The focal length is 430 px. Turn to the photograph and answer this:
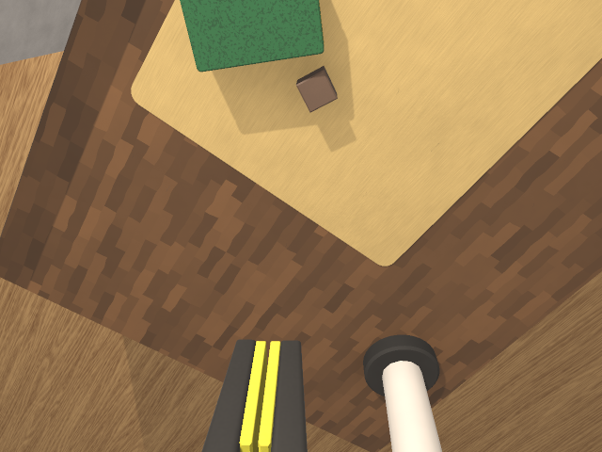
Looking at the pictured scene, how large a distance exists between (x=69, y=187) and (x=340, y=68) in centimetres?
29.7

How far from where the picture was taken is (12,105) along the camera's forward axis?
1.192 m

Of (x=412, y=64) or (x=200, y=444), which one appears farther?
(x=200, y=444)

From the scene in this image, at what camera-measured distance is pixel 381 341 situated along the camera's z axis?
1.681ft

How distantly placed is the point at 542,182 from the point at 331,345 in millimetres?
294

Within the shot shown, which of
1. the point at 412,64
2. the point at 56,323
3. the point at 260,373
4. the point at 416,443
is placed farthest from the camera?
the point at 56,323

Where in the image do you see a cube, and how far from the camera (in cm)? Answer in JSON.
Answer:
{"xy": [316, 88], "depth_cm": 35.3}

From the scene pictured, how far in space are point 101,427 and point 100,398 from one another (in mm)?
192

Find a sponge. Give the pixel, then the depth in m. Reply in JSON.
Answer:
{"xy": [251, 31], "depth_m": 0.324}

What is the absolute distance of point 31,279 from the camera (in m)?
0.497

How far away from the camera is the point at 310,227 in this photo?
446 mm

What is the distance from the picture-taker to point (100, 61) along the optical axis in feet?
1.236

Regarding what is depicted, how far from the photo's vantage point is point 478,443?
178.5 centimetres

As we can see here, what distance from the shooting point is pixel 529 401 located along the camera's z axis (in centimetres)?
165.4

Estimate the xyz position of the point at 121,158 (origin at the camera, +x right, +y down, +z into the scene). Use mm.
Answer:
(-176, -66, 420)

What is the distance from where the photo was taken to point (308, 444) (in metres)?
1.844

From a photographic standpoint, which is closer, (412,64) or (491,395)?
(412,64)

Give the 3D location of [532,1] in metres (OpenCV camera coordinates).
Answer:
(0.184, -0.178, 0.338)

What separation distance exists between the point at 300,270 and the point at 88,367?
155.4cm
